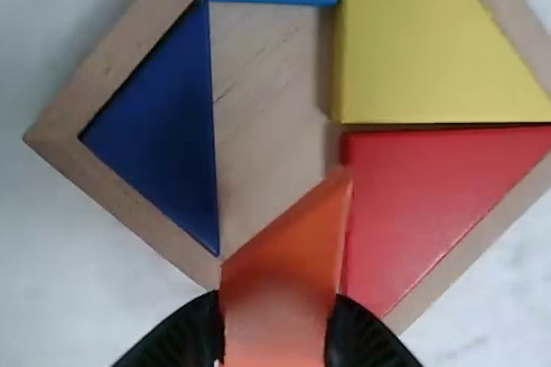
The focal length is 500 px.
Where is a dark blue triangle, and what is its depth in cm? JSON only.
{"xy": [152, 132], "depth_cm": 14.1}
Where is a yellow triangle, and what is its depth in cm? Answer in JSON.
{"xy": [423, 56], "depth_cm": 14.2}
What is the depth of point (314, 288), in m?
0.119
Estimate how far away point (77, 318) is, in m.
0.154
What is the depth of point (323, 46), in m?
0.145
